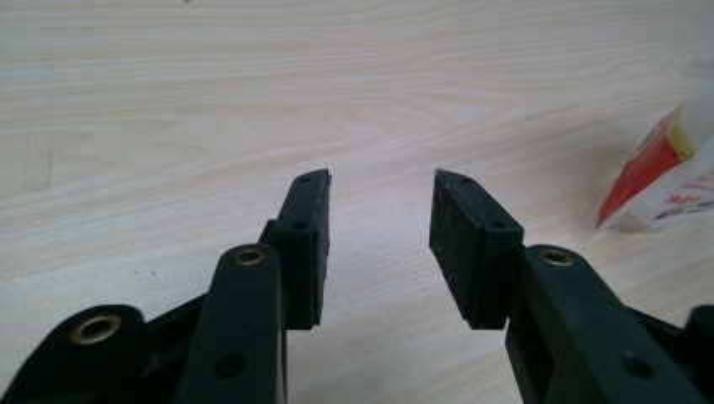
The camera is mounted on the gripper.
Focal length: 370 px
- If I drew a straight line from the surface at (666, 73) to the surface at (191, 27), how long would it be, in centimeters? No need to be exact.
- 39 centimeters
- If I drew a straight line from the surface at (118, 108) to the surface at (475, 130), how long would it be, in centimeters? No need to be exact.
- 20 centimeters
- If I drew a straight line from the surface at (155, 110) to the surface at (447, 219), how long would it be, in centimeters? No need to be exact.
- 17 centimeters
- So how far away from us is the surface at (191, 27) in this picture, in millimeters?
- 235 millimeters
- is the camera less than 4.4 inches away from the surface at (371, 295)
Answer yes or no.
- no
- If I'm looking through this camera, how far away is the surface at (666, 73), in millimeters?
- 318 millimeters
